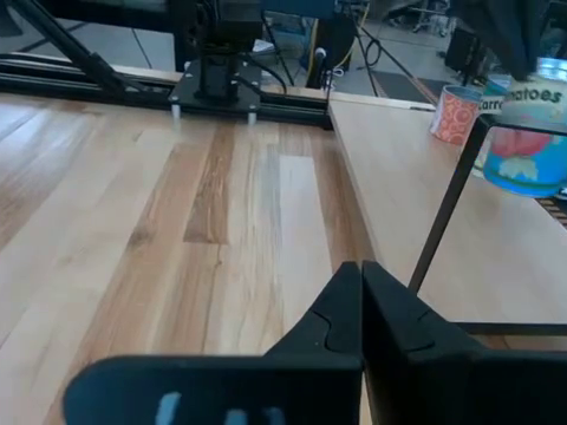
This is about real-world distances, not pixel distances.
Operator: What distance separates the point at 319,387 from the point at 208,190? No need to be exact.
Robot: Roughly 394 mm.
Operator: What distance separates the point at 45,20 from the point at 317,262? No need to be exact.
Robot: Roughly 467 mm.
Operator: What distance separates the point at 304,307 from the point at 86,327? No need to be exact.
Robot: Roughly 151 mm.
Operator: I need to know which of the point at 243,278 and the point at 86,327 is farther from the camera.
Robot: The farther one is the point at 243,278.
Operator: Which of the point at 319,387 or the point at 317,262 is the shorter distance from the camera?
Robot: I'd say the point at 319,387.
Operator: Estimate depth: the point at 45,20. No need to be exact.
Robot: Maybe 506 mm.
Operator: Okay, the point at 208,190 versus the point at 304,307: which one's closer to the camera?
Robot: The point at 304,307.
